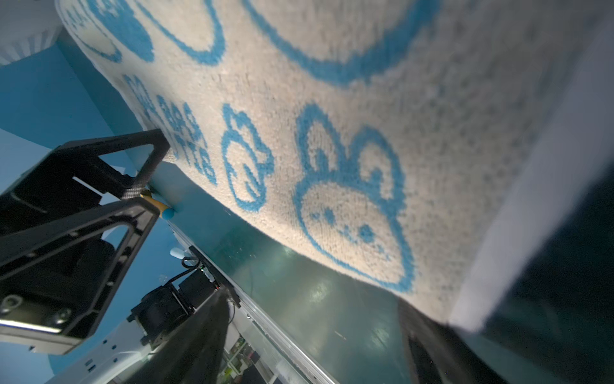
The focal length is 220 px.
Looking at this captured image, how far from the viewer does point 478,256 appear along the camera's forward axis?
65 millimetres

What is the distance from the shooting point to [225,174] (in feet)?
0.415

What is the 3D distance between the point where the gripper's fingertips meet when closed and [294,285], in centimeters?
9.3

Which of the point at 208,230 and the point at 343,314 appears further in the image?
the point at 208,230

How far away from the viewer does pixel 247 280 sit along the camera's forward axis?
288mm

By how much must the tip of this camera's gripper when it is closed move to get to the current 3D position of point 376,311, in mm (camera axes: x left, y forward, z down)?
(-38, 23, 16)

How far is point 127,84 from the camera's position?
0.154 m

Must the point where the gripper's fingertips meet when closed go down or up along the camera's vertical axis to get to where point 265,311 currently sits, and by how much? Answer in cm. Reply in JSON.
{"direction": "down", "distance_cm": 12.2}

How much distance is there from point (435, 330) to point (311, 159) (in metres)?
0.067

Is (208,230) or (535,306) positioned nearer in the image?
(535,306)

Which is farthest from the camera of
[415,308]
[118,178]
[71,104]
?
[71,104]

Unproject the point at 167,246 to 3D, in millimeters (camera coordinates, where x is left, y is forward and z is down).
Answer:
(473, 723, 209)

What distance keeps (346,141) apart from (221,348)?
0.306 ft

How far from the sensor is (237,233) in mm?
216

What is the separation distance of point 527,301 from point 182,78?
0.147 meters

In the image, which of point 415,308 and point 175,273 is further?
point 175,273

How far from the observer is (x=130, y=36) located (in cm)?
10.5

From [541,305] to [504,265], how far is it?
14mm

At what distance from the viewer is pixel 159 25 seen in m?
0.085

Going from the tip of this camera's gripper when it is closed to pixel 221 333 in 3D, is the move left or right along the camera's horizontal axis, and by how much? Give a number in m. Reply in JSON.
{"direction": "left", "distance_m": 0.035}

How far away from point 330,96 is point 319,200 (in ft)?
0.142

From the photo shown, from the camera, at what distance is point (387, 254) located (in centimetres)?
8.4

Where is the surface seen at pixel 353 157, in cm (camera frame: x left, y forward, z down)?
(-1.5, 7.0, -0.7)

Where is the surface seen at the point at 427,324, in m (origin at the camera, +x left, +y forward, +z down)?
(-0.040, 0.073, 0.046)

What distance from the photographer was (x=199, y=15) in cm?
7.0

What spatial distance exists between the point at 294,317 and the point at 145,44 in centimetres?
24.0

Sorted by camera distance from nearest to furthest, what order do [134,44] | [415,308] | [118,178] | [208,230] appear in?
[415,308] → [134,44] → [118,178] → [208,230]
